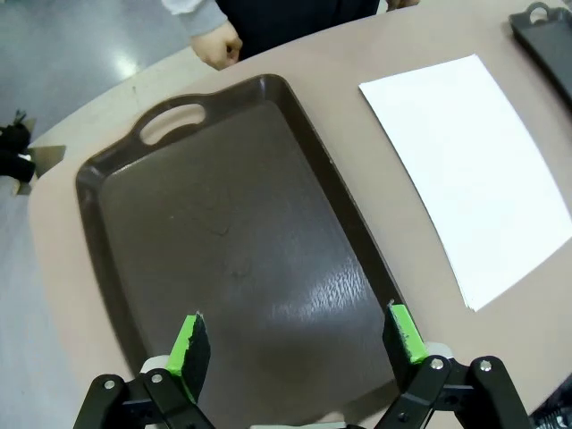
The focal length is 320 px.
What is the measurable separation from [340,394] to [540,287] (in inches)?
10.96

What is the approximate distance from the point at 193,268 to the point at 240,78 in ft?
0.795

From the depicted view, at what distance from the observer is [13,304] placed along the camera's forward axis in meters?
1.207

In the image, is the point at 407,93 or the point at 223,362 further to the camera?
the point at 407,93

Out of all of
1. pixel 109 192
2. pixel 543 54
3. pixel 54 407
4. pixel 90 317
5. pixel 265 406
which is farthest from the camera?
pixel 54 407

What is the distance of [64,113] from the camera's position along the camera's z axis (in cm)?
144.9

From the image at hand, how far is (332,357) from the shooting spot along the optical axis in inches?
11.87

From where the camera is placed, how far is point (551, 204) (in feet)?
1.087

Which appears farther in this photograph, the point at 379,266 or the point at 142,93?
the point at 142,93

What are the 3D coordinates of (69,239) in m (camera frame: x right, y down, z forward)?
(-0.277, 0.028, 0.347)

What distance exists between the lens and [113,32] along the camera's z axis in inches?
61.85

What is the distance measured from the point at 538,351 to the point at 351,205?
0.310 metres

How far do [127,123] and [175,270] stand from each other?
20.1 cm

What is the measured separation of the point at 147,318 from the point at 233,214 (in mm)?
150

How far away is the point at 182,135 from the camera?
365 mm

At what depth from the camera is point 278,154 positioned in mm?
355

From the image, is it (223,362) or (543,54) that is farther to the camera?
(543,54)

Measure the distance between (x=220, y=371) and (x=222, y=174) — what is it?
0.212 metres

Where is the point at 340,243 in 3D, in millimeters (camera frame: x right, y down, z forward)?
(55, 27, 329)

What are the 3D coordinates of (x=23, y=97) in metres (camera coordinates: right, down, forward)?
(-1.742, -0.789, 1.522)

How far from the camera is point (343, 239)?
0.330 meters

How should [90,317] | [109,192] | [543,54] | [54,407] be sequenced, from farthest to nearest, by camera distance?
[54,407] > [543,54] > [109,192] > [90,317]

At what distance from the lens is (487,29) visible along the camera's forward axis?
0.404 m
